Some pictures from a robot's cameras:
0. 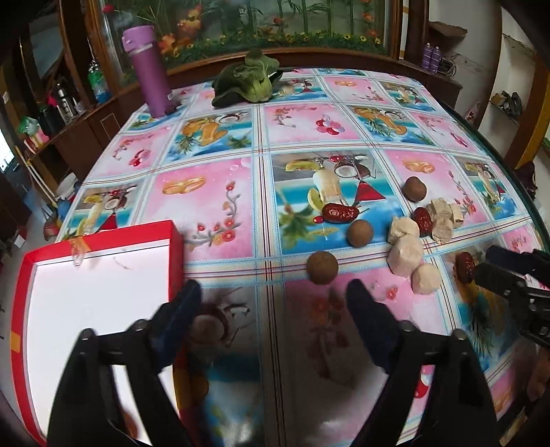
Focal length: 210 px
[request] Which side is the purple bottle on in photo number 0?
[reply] Left.
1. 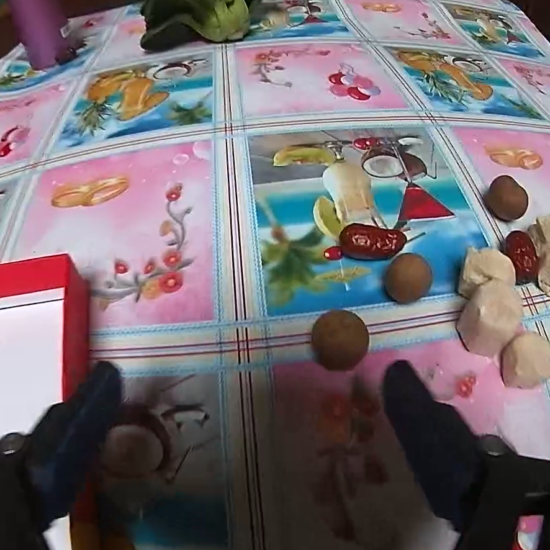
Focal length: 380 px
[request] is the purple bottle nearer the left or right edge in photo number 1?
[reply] Left.
